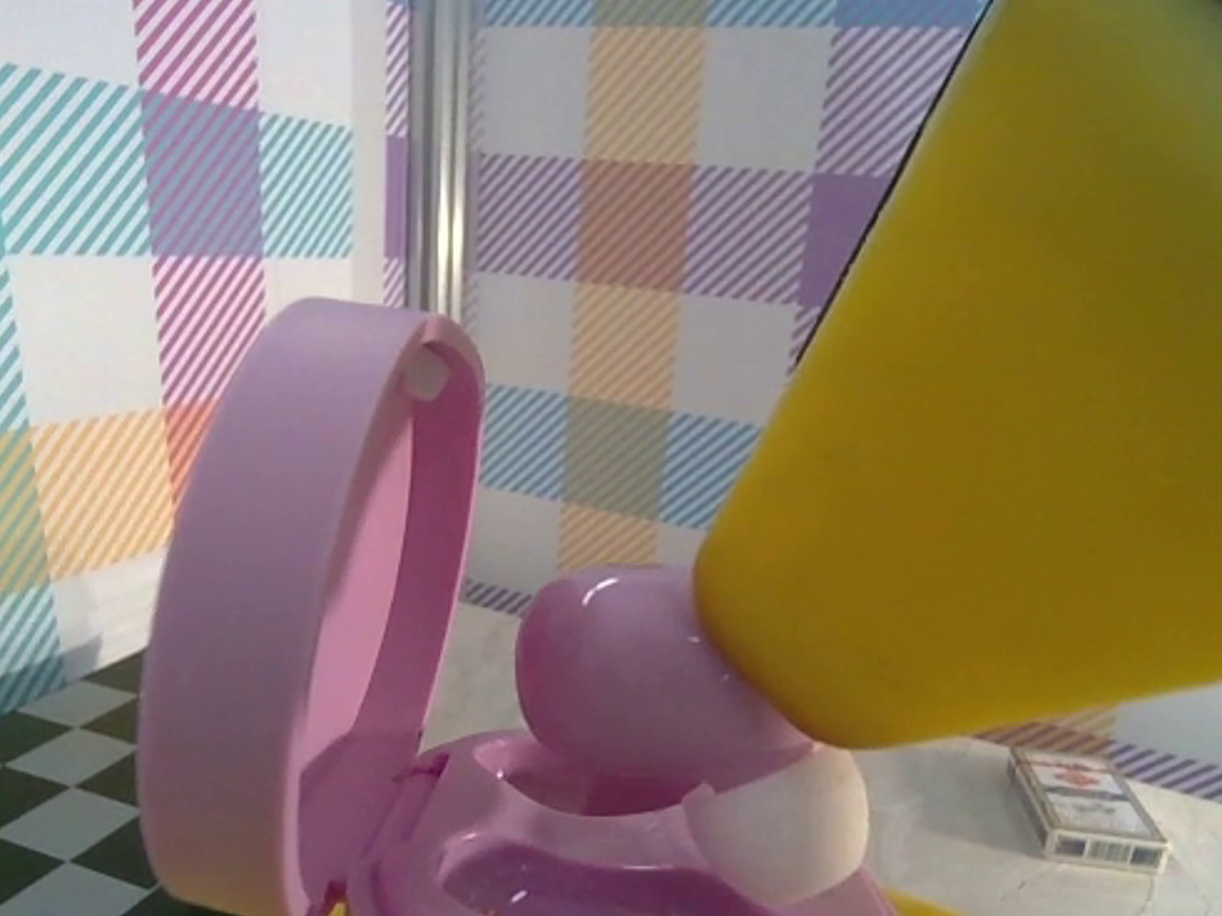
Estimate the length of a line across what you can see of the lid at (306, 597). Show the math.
Real size ≈ 3.9 cm
Endpoints: (228, 909), (378, 310)
Size in the image = sqrt((378 - 228)^2 + (909 - 310)^2) = 617 px
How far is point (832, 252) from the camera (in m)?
0.67
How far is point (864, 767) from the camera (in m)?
0.58
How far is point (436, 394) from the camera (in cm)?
8.3
